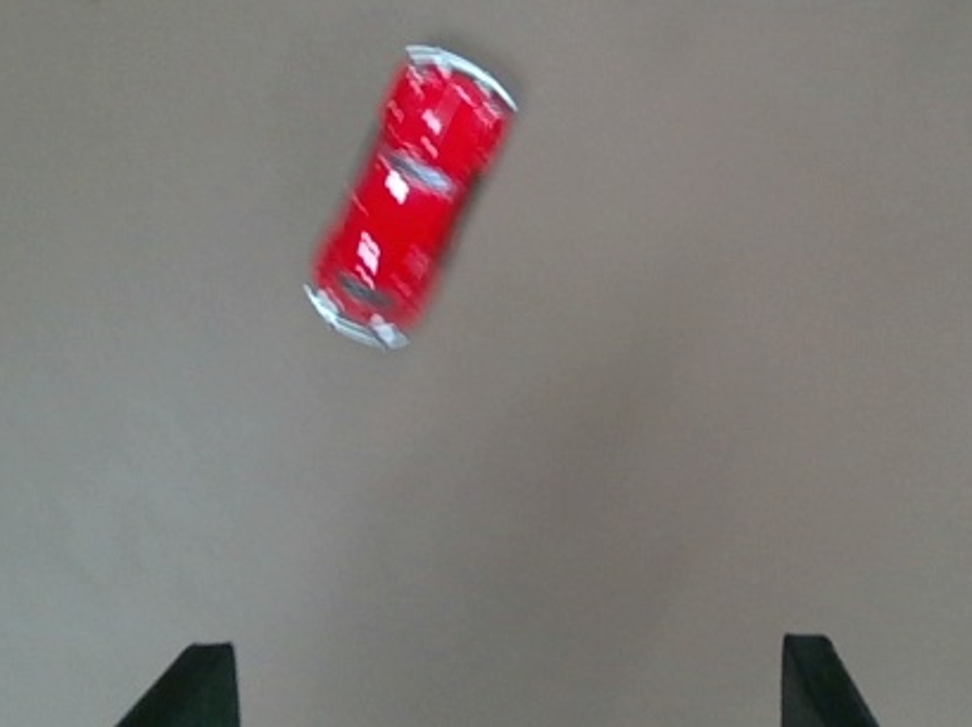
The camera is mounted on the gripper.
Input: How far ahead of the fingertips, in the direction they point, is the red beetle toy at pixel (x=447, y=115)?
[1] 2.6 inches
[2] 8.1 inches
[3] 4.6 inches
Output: 2
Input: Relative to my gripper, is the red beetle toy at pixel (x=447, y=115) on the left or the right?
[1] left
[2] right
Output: 1
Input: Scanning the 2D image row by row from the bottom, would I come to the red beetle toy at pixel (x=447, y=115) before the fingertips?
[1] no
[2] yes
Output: 1
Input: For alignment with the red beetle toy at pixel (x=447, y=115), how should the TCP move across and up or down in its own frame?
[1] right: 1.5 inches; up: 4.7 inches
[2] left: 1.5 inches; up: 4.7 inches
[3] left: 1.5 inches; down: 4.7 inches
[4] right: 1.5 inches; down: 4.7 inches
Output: 2
